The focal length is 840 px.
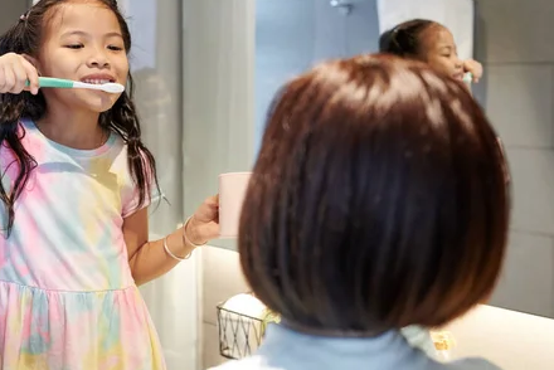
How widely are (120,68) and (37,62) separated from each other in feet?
0.35

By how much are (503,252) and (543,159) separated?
0.62m

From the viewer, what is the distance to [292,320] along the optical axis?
1.74 feet

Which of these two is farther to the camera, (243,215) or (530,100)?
(530,100)

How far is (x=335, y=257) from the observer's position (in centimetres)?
49

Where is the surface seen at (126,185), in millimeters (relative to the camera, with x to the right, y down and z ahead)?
(-198, 1, 1102)

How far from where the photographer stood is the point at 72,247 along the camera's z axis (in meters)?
1.03

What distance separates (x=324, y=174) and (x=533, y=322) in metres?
0.77

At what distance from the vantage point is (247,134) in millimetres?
1524

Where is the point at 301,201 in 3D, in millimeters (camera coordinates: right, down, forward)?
(14, 10, 492)

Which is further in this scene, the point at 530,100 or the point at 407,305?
the point at 530,100

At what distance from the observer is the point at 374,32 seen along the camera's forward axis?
1277 mm

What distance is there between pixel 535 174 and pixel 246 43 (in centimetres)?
61

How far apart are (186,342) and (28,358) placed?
0.64 meters

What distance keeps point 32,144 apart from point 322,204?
652mm

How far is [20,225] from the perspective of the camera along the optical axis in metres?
1.02

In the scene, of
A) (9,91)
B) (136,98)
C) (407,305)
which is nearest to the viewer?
(407,305)

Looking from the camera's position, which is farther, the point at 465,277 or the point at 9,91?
the point at 9,91

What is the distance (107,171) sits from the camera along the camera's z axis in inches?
42.6

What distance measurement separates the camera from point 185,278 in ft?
5.29

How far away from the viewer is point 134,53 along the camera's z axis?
1547 mm

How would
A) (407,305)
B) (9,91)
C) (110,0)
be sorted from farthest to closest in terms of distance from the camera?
(110,0), (9,91), (407,305)

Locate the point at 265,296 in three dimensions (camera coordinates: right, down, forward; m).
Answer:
(-0.01, 0.07, 0.53)
